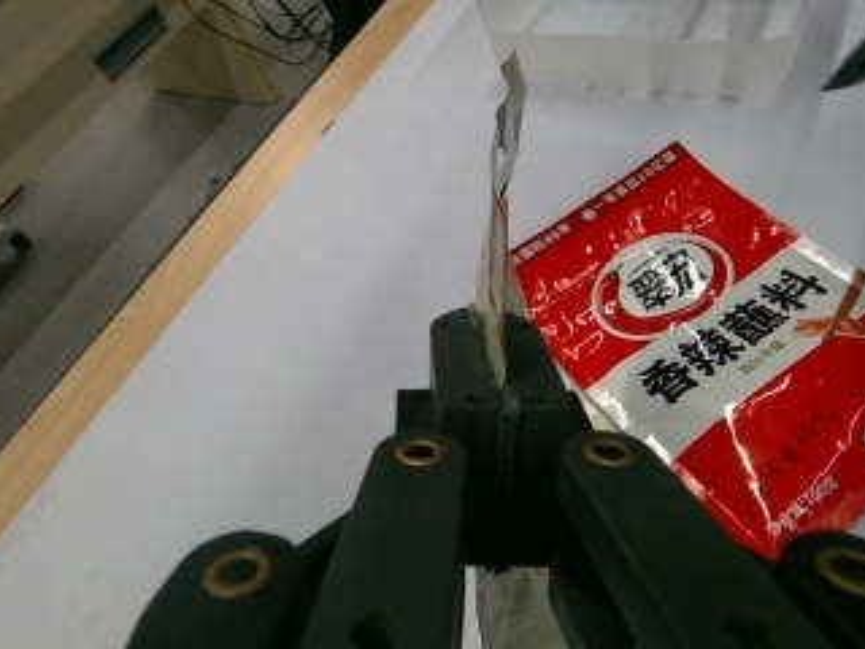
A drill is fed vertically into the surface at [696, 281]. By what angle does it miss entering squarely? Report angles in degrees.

2°

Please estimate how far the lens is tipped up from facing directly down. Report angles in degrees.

37°

